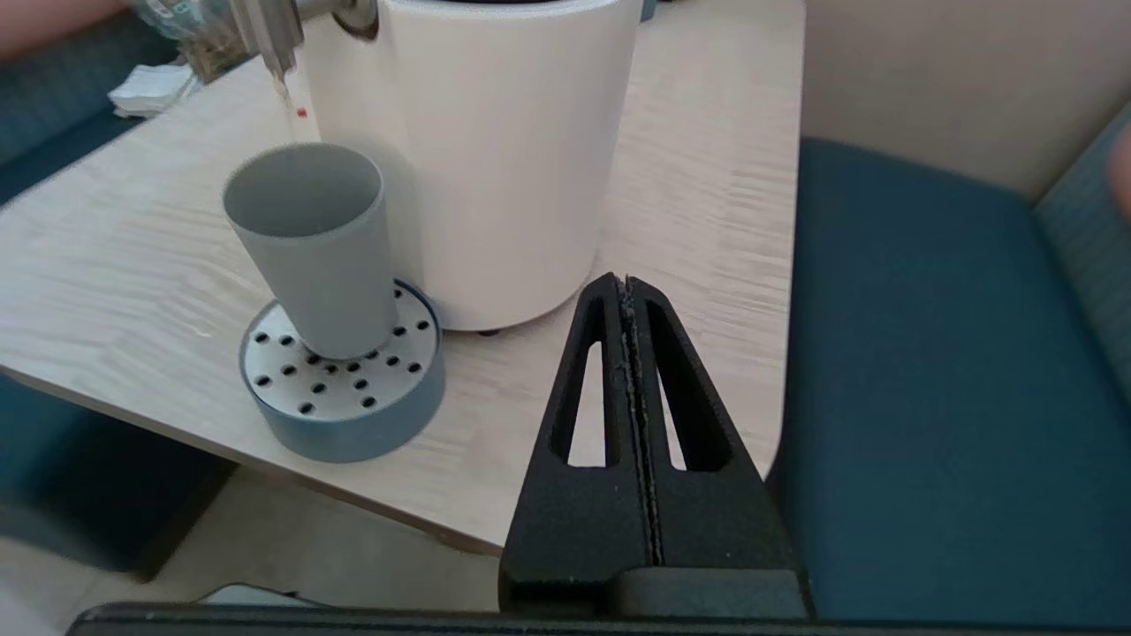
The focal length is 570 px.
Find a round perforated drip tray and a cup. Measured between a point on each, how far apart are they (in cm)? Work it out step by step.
Round perforated drip tray: at (347, 407), depth ≈ 32.6 cm
Cup: at (304, 193), depth ≈ 31.1 cm
Gap across the image ≈ 12.2 cm
Depth gap = 32.6 - 31.1 = 1.5 cm
Distance = √(gap across the image² + depth gap²) = √(12.2² + 1.5²) = 12.3 cm
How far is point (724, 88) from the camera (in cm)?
72.0
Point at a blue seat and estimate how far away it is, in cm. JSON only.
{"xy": [952, 475], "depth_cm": 72.1}
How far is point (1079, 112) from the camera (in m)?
1.088
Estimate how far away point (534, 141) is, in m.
0.307
